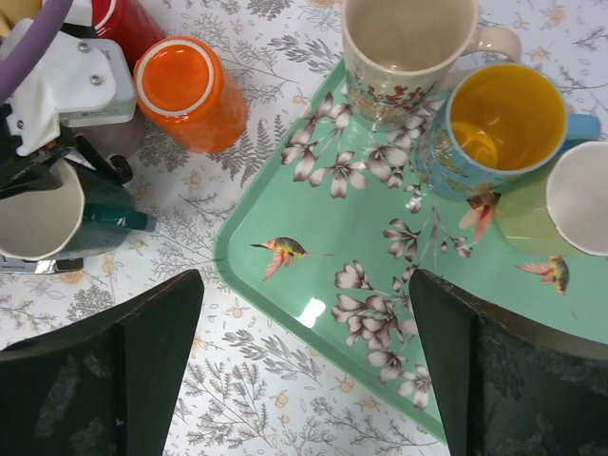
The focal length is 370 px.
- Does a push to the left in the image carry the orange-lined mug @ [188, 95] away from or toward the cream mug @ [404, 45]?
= away from
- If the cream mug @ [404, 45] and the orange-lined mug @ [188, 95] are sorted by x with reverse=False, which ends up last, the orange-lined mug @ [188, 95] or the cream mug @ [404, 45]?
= the cream mug
